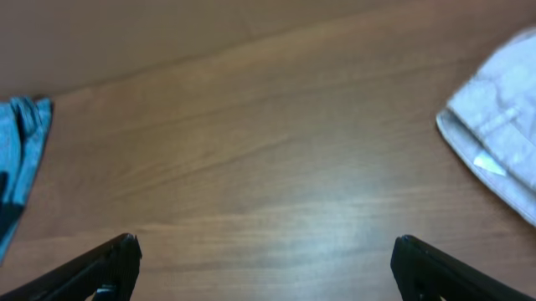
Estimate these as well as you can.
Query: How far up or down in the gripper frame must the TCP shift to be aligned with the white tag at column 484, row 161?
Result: Down: 8.8 cm.
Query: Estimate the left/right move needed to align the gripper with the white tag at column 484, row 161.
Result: Right: 28.2 cm.
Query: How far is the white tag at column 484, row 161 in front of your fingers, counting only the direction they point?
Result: Approximately 24.1 cm.
